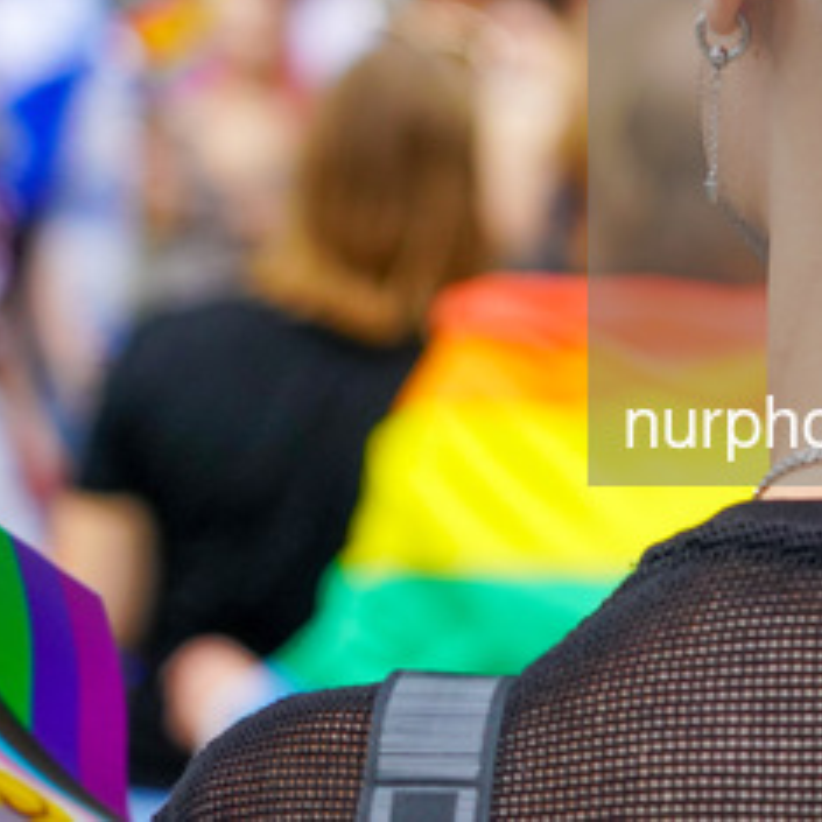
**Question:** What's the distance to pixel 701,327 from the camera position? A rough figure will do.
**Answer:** 106 cm

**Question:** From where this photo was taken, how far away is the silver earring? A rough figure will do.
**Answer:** 94 cm

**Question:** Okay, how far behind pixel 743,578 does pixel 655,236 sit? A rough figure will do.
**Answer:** 18 cm

